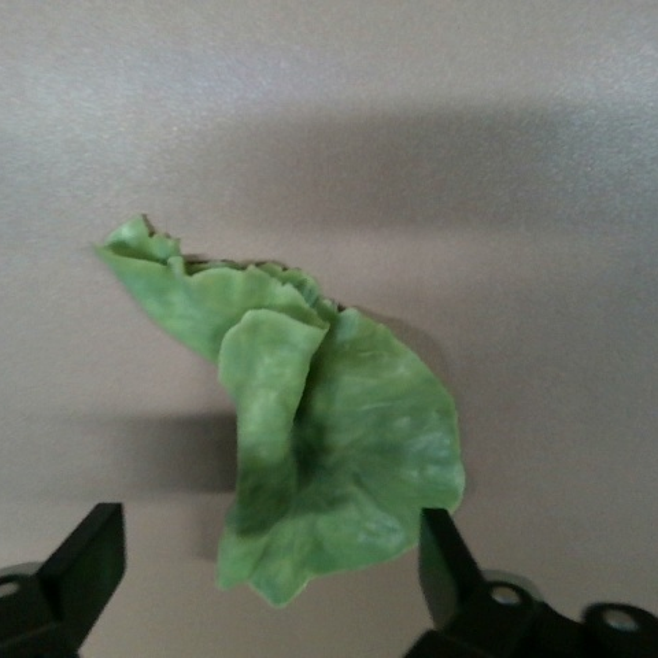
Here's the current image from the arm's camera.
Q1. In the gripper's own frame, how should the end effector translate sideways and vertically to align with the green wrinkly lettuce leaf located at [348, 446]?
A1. right 2.4 cm; up 2.5 cm

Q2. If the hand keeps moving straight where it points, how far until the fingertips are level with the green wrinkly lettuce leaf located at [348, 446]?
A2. ~1.1 cm

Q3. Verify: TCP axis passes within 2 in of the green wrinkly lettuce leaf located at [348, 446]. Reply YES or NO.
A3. YES

